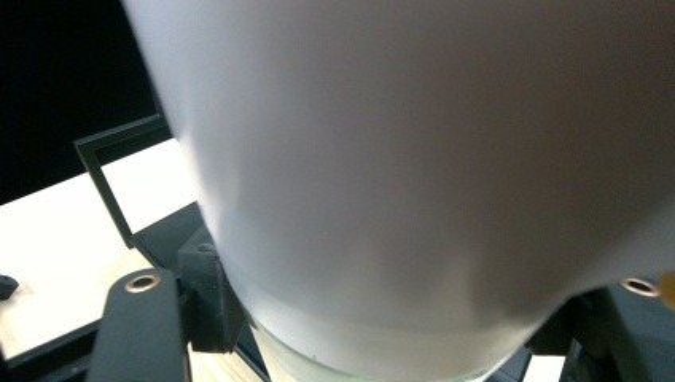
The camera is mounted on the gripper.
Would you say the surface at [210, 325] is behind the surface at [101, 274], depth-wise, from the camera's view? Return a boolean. False
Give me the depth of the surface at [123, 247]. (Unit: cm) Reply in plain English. Roughly 39.0 cm.
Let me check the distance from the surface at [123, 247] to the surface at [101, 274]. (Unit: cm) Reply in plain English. Straight line: 3.7 cm.
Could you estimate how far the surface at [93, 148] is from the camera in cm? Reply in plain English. The surface at [93, 148] sits about 32.0 cm away.
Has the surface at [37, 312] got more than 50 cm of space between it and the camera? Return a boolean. False
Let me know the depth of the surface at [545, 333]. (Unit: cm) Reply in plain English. Maybe 7.5 cm.
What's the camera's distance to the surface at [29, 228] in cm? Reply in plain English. Looks like 40.3 cm.
